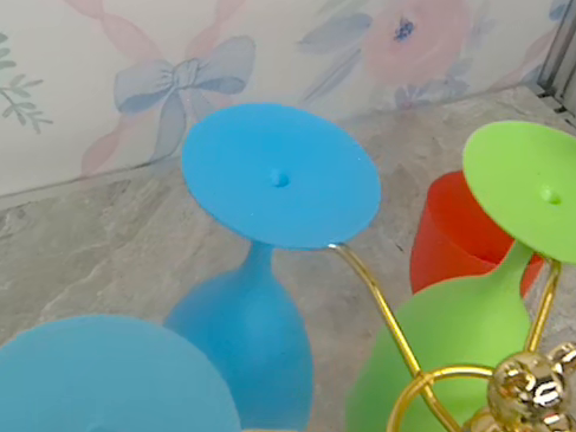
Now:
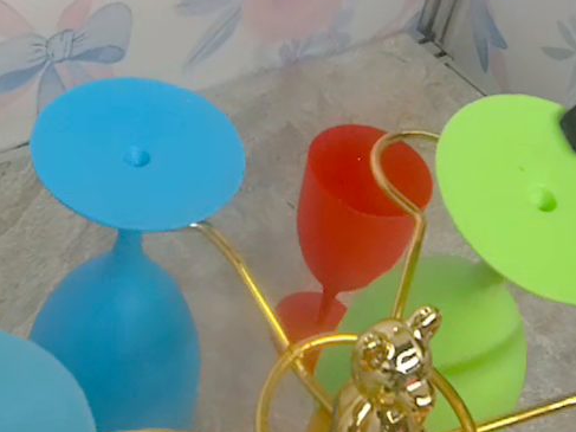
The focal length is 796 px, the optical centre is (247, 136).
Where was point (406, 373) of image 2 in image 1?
[544, 405]
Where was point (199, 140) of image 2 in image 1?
[337, 166]
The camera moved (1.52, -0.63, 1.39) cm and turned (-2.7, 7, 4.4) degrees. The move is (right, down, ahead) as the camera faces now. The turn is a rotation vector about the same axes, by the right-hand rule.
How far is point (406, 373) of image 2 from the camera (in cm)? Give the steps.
In image 1: (544, 405)
Lens distortion: small, but non-square pixels can throw off triangulation
Depth by eye ≈ 20.5 cm
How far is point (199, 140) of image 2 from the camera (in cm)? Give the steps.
In image 1: (337, 166)
Lens distortion: small
With the camera's turn undone = (337, 166) rotated by (2.7, -7, -4.4) degrees = (240, 125)
Shift in x = 240 − 199 = 41 px
Pixels from centre = 240 − 247 = -7 px
Depth = (focal length × move right − pixels from centre × move ahead) / shift = (796 × 1.52 − (-7) × 1.39) / 41 = (1209.92 − (-9.73)) / 41 = 1219.65 / 41 = 29.7 cm
